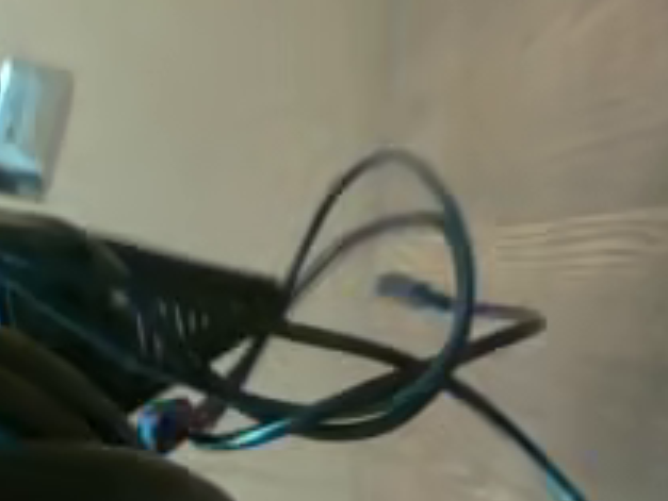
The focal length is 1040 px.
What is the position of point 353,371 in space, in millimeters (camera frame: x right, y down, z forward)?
(15, 111, 961)

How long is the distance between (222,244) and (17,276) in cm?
63.2

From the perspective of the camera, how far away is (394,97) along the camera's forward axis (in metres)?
0.97

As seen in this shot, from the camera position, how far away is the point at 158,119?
942mm

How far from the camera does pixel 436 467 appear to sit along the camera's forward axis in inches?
29.72

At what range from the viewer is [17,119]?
0.35 metres

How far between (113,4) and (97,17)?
19 mm

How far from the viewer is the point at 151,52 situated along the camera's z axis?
0.94m

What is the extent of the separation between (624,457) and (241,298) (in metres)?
0.23

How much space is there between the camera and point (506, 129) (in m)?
0.69

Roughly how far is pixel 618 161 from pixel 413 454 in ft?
1.12

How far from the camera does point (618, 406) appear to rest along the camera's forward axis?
0.52 m

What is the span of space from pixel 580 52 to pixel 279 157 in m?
0.41

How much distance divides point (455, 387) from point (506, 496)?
0.305ft

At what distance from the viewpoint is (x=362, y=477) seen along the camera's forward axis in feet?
3.03

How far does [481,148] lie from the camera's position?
738 millimetres

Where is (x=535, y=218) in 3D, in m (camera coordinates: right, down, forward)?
(0.118, -0.019, 0.634)

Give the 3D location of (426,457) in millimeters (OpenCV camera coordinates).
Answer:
(66, 152, 772)
